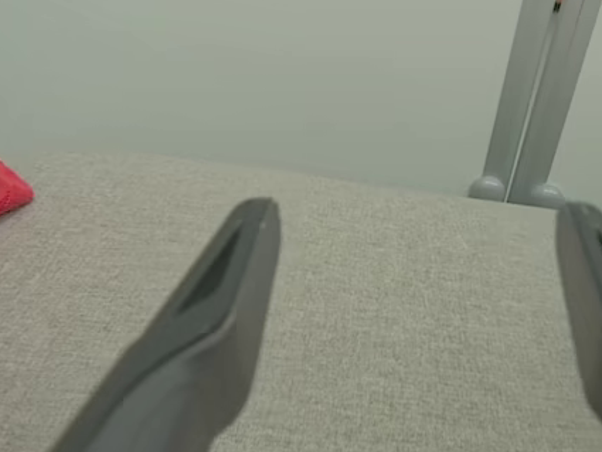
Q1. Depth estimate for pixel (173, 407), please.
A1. 0.075 m

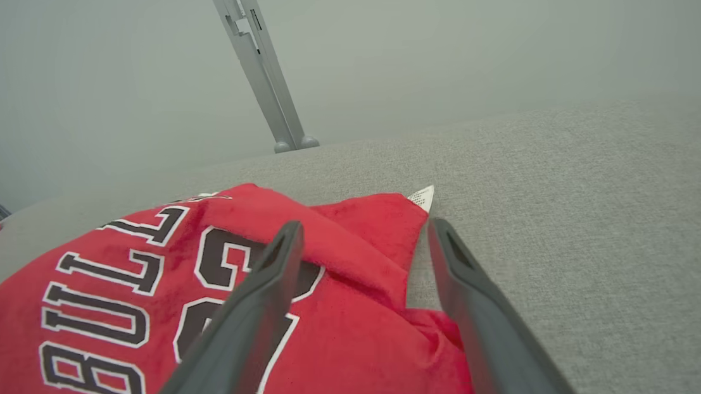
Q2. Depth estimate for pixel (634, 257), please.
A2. 0.184 m

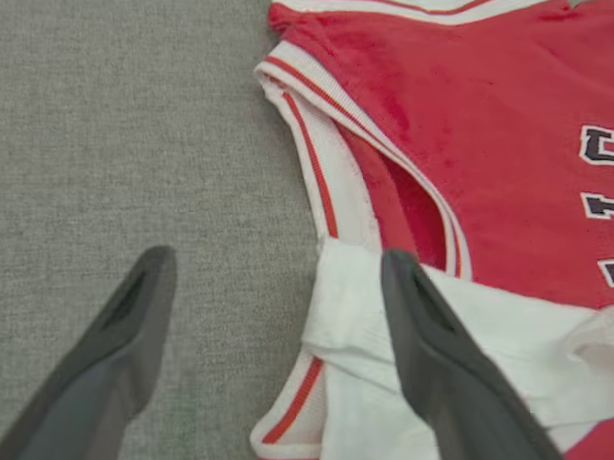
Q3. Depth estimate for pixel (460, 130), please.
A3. 0.232 m

